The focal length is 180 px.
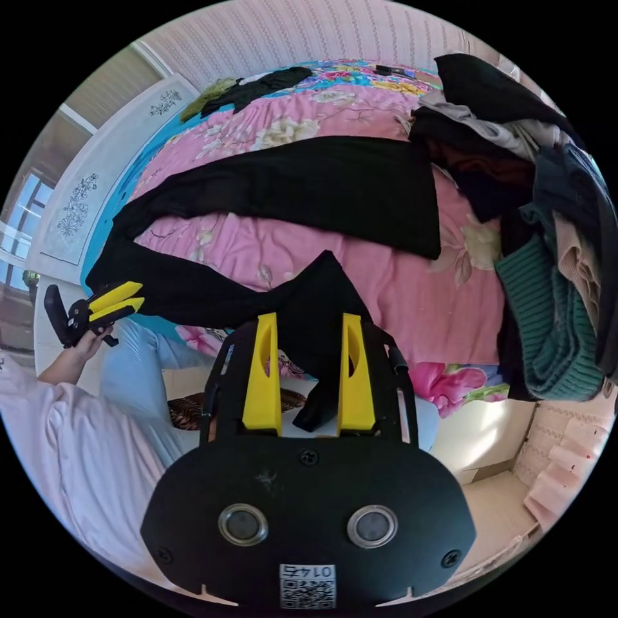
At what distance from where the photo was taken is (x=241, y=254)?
24.5 centimetres

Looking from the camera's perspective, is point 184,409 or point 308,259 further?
point 184,409

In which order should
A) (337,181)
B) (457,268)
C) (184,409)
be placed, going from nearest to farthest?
(457,268) → (337,181) → (184,409)

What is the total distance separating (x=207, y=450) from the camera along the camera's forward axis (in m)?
0.04

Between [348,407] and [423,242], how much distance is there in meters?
0.22

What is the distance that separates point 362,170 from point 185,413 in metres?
0.63

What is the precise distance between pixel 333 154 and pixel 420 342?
31.6 centimetres

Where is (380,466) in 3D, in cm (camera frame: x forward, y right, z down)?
(4.1, 2.1, 4.5)

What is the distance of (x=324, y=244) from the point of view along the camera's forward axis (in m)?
0.22

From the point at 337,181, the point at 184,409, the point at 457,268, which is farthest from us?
the point at 184,409

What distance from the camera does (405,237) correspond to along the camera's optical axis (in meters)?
0.19

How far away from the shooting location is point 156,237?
0.32 meters

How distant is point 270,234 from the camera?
0.24 metres

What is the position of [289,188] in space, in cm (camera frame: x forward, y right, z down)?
(23.8, -3.2, -19.6)

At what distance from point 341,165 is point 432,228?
0.549 feet

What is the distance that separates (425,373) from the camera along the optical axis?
19.6 centimetres

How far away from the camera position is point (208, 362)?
0.68m

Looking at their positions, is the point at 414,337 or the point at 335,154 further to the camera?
the point at 335,154

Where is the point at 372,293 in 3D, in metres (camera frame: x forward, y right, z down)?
(0.196, 0.070, -0.025)

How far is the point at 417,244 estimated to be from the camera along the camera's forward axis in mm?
189

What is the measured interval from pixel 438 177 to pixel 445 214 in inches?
3.40

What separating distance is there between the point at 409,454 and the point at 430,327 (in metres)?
0.18
